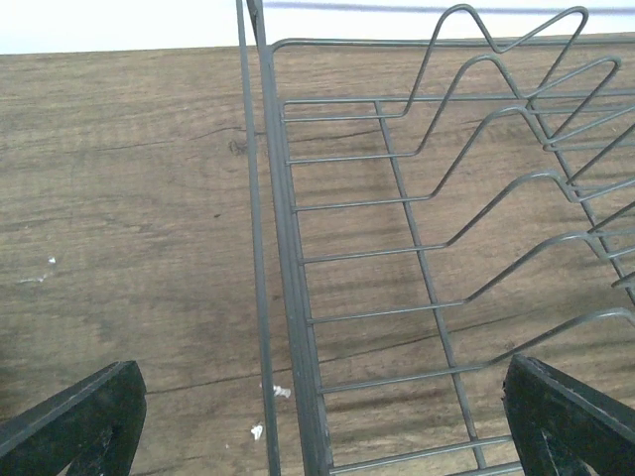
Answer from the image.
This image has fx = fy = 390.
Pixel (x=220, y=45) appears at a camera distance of 27.5 centimeters.
